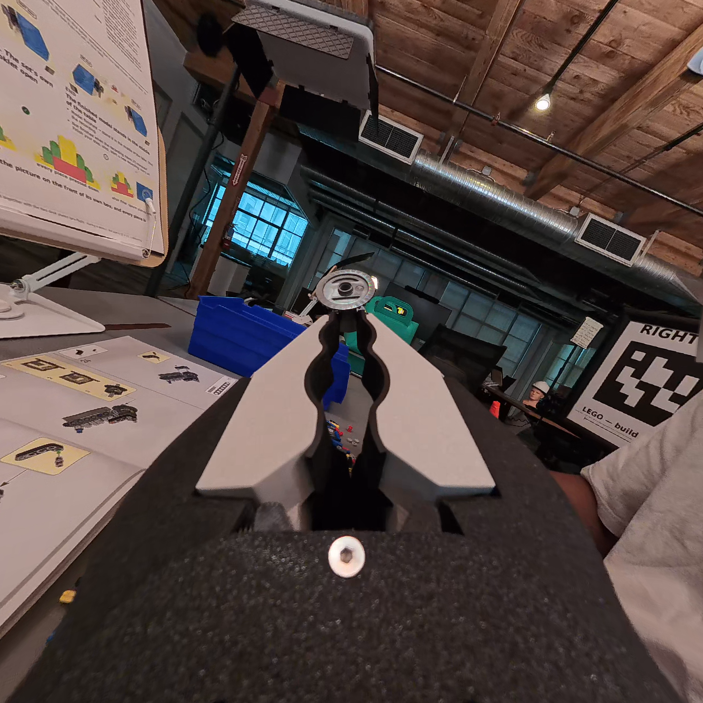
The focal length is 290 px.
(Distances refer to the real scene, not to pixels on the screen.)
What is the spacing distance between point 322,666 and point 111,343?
50.4 centimetres

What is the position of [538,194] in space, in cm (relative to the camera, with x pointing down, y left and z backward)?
(-191.0, -228.1, -359.9)

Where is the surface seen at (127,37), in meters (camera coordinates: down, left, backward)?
(-0.436, 0.311, -0.410)

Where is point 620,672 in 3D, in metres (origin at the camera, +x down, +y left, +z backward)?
(0.043, -0.036, -0.040)

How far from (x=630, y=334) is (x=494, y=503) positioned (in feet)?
2.765

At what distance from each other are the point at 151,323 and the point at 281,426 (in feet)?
2.052

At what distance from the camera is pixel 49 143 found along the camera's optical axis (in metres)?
0.313

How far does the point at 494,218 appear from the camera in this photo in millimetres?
3591

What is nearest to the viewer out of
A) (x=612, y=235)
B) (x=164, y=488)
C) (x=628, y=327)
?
(x=164, y=488)

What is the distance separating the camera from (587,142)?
8.986 ft

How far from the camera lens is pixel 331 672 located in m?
0.038

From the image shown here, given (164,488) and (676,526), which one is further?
(676,526)

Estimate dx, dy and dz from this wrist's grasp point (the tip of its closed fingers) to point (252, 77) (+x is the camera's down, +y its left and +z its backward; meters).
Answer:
(-0.646, 0.240, -0.559)

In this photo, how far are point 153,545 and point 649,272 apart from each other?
482.1cm

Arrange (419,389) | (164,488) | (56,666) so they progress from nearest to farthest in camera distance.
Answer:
(56,666) → (164,488) → (419,389)

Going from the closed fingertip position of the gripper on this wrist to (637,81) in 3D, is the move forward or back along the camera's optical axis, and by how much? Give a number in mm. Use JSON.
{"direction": "forward", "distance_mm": 2204}

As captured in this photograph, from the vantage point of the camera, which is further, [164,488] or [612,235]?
[612,235]

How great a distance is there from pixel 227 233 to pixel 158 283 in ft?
13.340

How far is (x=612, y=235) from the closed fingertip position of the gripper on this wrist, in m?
4.389

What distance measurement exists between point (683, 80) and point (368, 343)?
3270 millimetres

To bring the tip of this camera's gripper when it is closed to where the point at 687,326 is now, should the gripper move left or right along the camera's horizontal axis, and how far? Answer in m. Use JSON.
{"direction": "right", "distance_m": 0.660}

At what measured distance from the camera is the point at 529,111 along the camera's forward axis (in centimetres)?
300.3

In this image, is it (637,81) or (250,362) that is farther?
(637,81)

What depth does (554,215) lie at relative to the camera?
332.7 cm

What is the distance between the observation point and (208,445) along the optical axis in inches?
2.88

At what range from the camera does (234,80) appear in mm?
686

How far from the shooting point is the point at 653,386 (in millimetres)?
597
